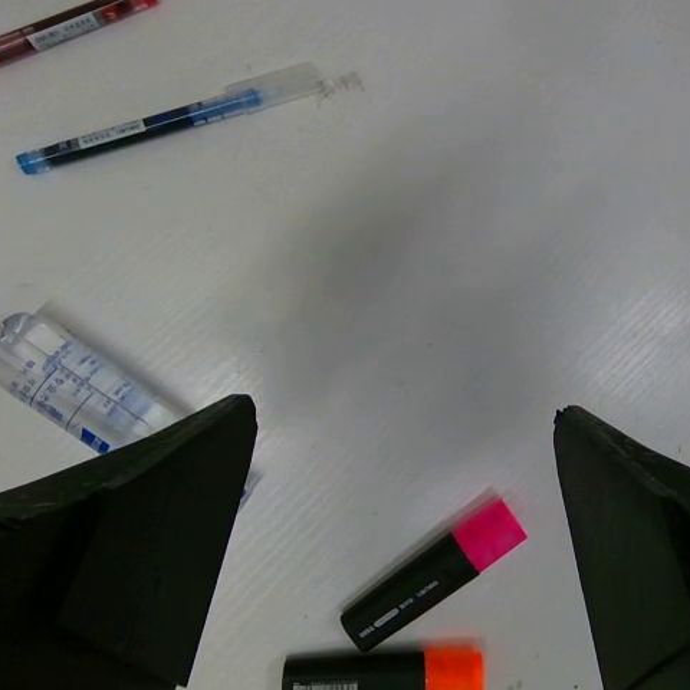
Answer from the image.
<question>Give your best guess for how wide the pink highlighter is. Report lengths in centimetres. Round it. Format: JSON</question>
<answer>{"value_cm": 3}</answer>
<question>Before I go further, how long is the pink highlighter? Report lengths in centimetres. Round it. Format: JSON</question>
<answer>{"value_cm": 10}</answer>
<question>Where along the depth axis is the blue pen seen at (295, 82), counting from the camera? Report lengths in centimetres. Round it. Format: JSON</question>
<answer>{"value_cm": 28}</answer>
